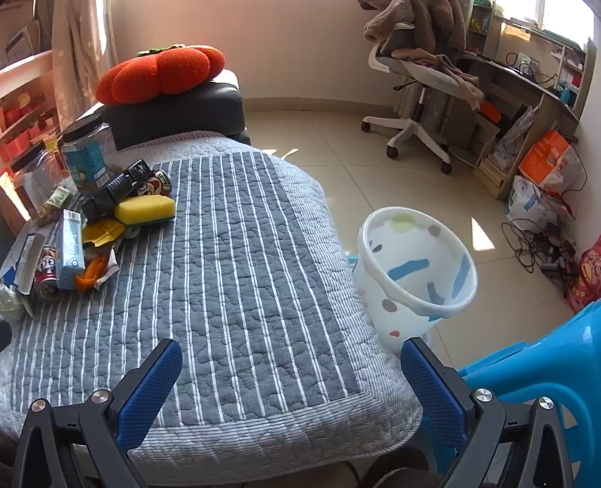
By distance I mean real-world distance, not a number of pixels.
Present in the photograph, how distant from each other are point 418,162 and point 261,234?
3.888 ft

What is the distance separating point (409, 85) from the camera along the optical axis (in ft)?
4.444

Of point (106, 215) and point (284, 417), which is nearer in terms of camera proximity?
point (284, 417)

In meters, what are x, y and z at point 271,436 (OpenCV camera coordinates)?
(-0.027, 0.185, 0.201)

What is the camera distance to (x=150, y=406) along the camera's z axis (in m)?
0.071

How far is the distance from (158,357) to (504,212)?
4.971 feet

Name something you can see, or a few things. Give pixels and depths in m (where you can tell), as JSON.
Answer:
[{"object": "white spotted bin", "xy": [414, 269], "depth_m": 0.448}, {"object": "blue plastic stool", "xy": [567, 371]}, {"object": "office chair", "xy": [416, 74], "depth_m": 0.893}]

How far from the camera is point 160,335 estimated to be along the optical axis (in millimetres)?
253

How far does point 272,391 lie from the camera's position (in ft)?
0.751

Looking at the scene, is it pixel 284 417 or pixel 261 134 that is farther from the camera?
pixel 261 134

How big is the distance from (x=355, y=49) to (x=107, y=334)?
1.875 metres

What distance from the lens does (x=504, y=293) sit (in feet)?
2.294

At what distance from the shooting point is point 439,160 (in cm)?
131.9

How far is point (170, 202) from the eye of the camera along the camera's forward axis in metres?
0.362

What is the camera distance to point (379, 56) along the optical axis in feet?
3.585

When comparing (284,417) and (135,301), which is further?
(135,301)

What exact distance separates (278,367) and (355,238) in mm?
588

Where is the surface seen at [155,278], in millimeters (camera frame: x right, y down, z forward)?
(-192, 43, 306)
